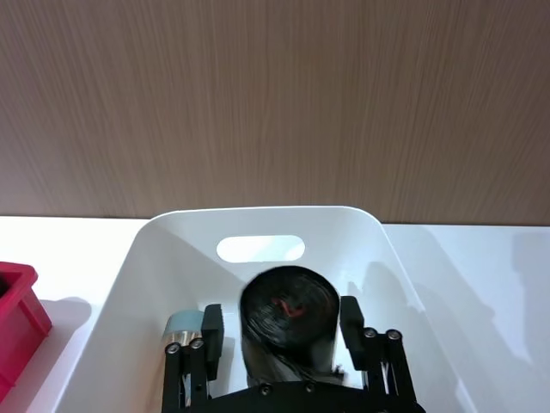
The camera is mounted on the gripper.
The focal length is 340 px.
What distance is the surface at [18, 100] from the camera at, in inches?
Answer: 15.1 inches
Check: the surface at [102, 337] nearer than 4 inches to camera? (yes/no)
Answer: no
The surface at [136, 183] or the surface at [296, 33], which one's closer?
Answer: the surface at [296, 33]
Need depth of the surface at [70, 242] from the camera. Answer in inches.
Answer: 17.3 inches
